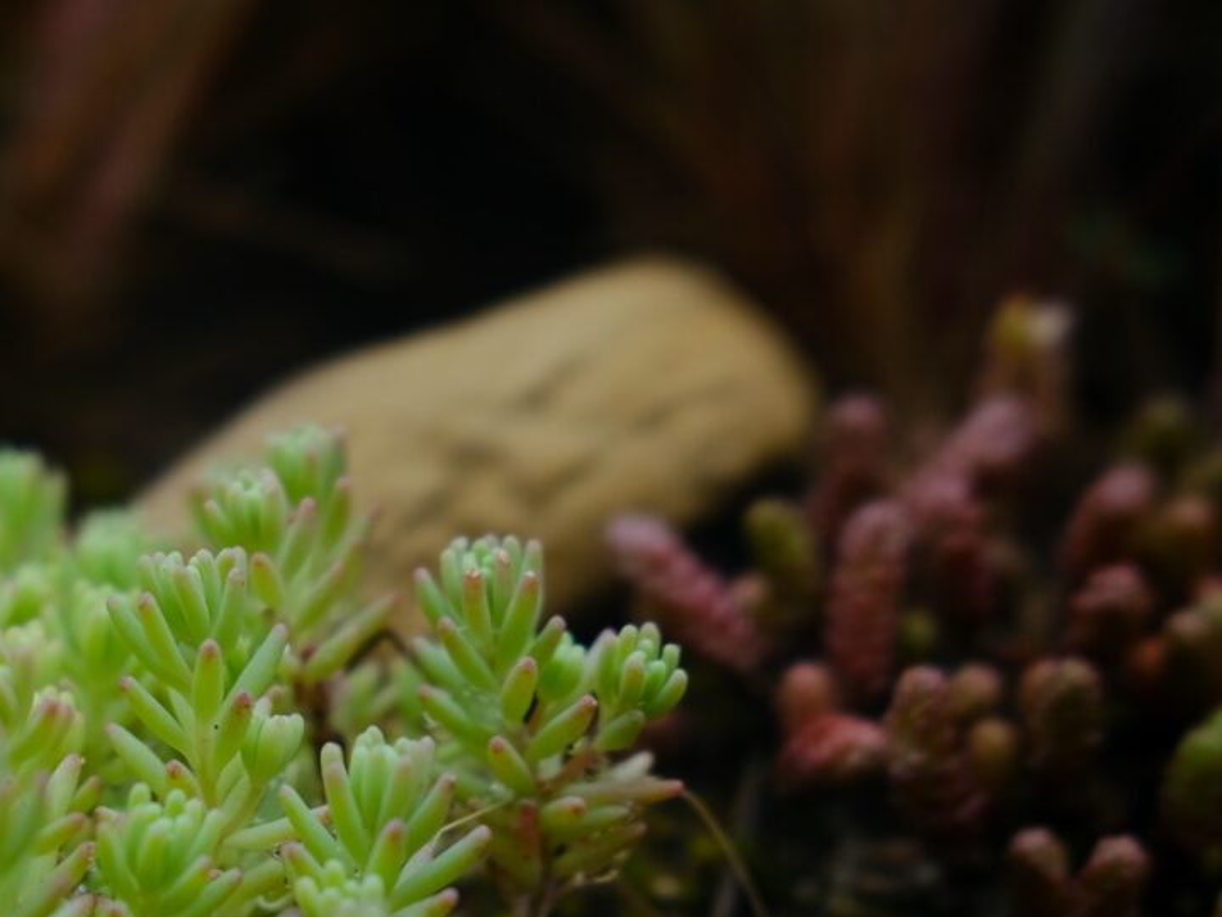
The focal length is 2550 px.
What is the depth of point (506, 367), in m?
0.36
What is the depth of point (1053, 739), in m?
0.29
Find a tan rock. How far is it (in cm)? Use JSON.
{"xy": [542, 418], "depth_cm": 35.4}
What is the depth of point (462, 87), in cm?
46.0
